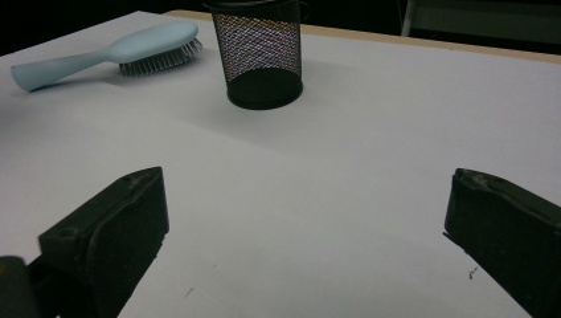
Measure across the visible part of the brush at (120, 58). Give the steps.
Real size ≈ 22.1 cm
Edge pixels: (18, 86), (196, 38)
Apparent size = sqrt((196 - 18)^2 + (86 - 38)^2) = 184 px
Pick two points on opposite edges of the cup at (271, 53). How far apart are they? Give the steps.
Real size ≈ 7.5 cm
Edge pixels: (222, 55), (301, 52)
Apparent size = sqrt((301 - 222)^2 + (55 - 52)^2) = 79 px
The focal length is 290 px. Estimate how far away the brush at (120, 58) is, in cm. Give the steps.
Depth = focal length * real size / apparent size = 290 * 22.1 / 184 = 34.8 cm
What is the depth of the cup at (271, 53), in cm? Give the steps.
Depth = focal length * real size / apparent size = 290 * 7.5 / 79 = 27.5 cm
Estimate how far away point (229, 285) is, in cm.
16.0
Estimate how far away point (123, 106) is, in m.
0.314
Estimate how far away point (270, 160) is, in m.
0.233
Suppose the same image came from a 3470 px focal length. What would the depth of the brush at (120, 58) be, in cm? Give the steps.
Depth = focal length * real size / apparent size = 3470 * 22.1 / 184 = 416.8 cm
